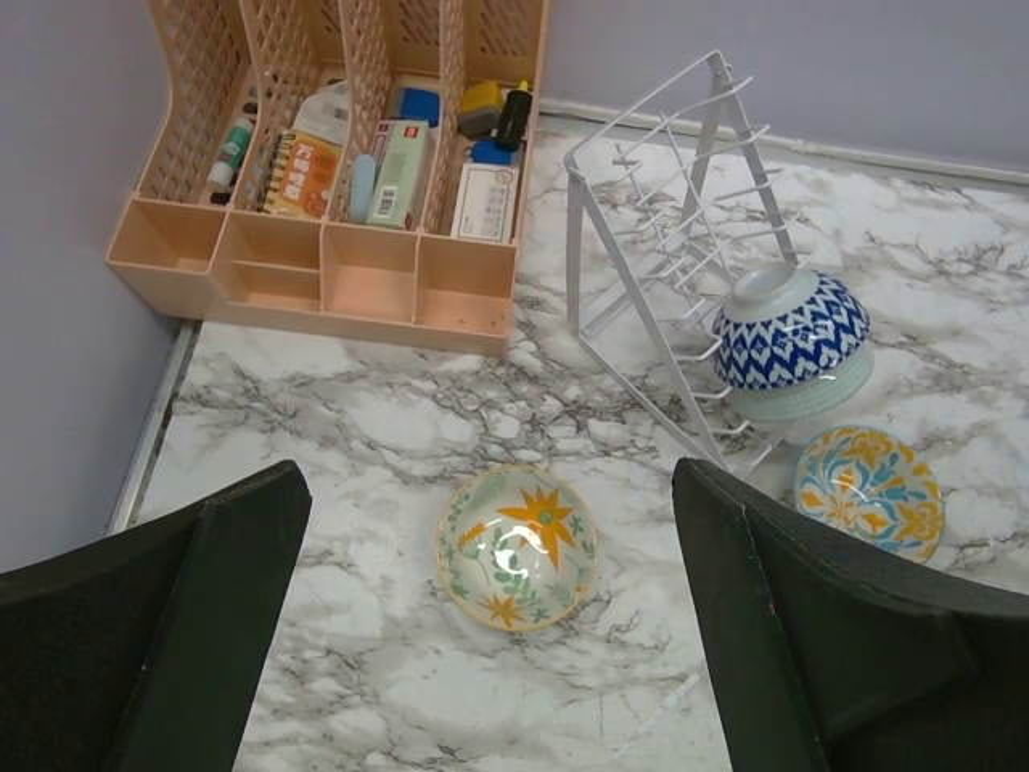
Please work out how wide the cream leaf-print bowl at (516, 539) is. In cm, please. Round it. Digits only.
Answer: 12
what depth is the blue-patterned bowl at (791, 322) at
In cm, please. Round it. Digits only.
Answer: 44
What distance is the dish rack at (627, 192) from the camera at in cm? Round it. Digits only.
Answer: 66
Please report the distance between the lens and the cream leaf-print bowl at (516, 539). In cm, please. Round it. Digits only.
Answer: 51
